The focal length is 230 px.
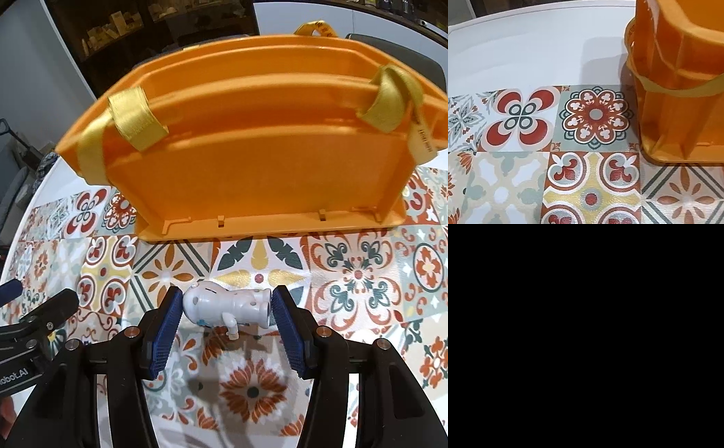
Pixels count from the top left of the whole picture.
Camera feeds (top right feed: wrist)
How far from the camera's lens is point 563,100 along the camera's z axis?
280 millimetres

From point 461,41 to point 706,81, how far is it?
499 mm

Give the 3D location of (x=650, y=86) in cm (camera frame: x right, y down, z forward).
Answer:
(5.1, -2.2, 17.8)

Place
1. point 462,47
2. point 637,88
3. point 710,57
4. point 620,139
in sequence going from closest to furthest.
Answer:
point 710,57 → point 620,139 → point 637,88 → point 462,47

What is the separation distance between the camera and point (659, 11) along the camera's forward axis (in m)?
0.133

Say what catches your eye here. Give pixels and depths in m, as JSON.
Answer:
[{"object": "white round table", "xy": [523, 39], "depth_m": 0.395}, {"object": "mat", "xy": [590, 199], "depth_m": 0.197}]

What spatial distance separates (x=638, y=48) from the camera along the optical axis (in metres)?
0.252

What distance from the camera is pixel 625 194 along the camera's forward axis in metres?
0.197

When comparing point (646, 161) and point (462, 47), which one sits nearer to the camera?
point (646, 161)

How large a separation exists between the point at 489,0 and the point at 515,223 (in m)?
1.124

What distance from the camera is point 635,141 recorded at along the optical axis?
233 millimetres

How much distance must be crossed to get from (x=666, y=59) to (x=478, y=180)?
214mm

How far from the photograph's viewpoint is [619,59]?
326mm

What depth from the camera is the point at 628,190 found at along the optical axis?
198 millimetres

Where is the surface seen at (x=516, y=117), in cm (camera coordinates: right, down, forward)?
(-8.5, 0.4, 27.1)

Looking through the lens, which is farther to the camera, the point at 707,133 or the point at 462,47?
the point at 462,47

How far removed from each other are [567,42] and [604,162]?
0.741 ft

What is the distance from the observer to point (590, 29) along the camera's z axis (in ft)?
1.290
